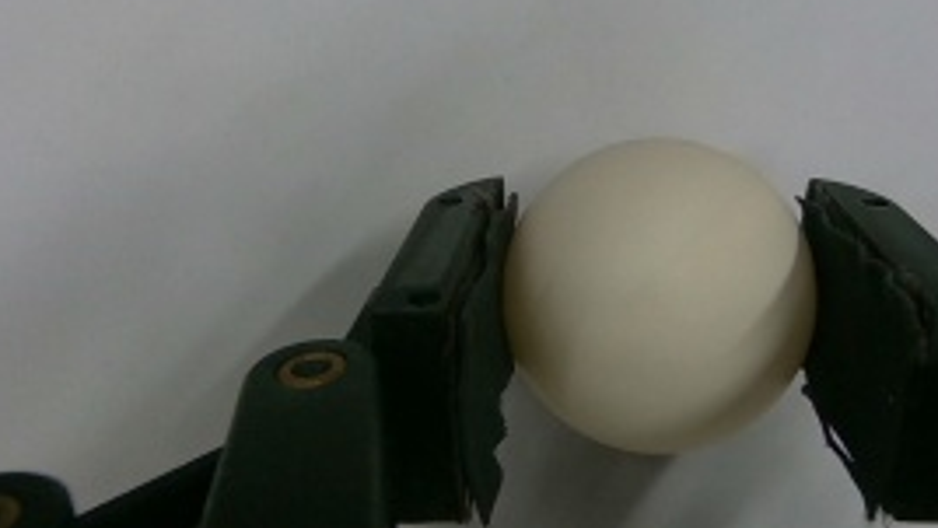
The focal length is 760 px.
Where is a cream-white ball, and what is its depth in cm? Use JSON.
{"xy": [656, 291], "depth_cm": 7.3}
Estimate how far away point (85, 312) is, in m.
0.118
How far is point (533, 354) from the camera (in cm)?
8.2
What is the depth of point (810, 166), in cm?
13.4
